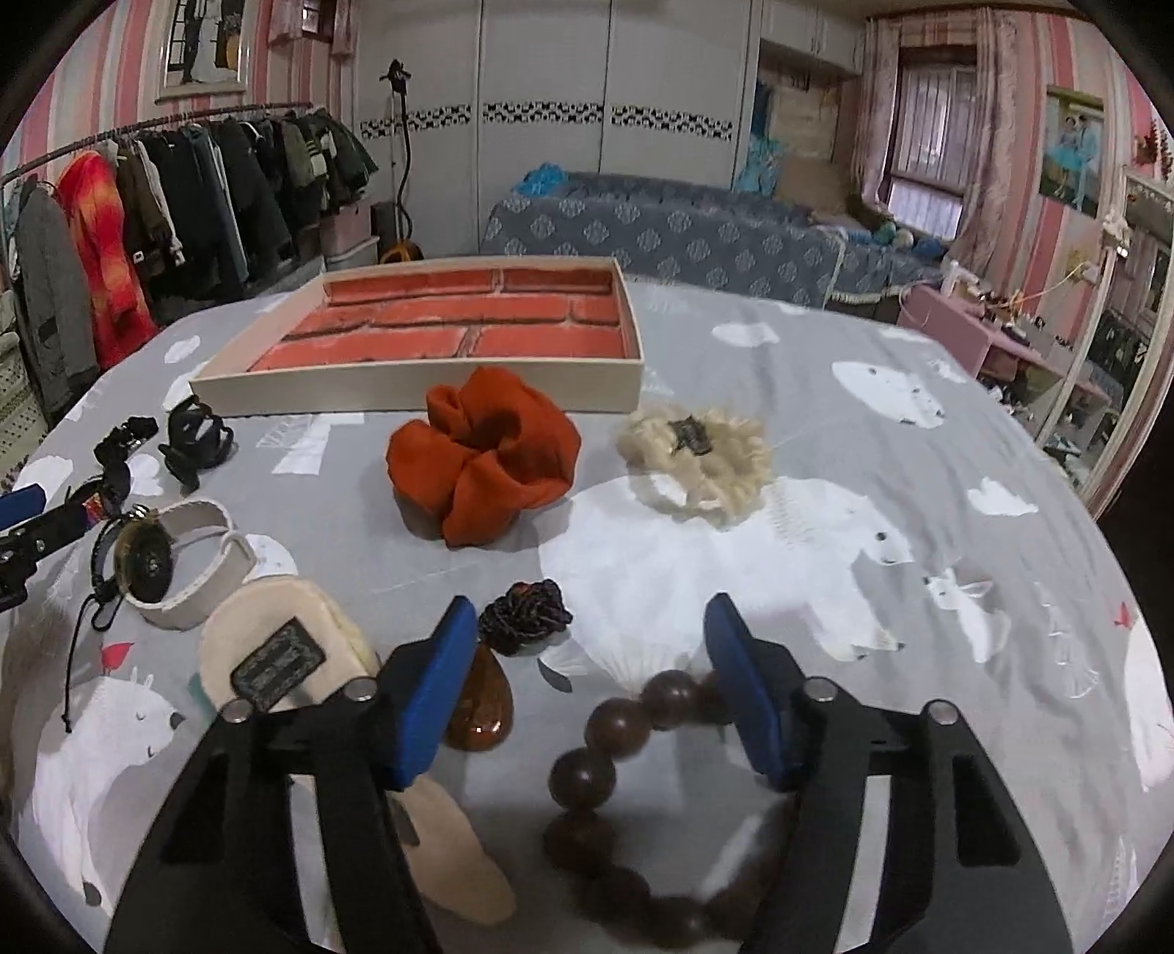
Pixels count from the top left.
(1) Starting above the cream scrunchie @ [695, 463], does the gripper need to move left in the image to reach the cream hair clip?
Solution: yes
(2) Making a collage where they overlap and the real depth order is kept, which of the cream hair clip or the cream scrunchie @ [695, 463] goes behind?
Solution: the cream scrunchie
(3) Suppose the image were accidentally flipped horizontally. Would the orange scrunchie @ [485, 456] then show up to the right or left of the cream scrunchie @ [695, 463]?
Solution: right
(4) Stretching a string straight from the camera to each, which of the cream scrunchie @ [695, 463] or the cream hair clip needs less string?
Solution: the cream hair clip
